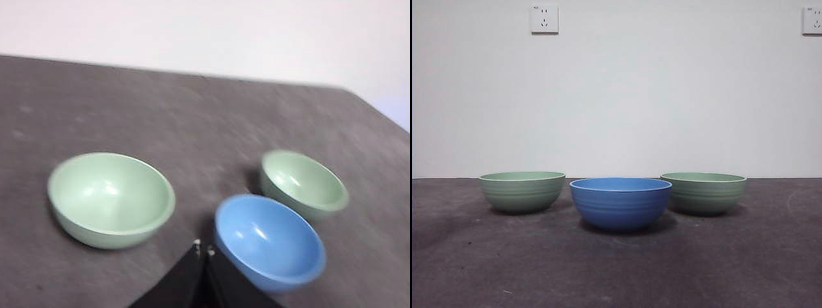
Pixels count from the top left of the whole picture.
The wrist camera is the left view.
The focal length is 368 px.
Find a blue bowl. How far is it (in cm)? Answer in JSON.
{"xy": [269, 241], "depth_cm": 49.5}
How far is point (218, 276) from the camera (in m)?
0.102
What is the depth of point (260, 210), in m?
0.496
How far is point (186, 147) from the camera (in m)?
0.640
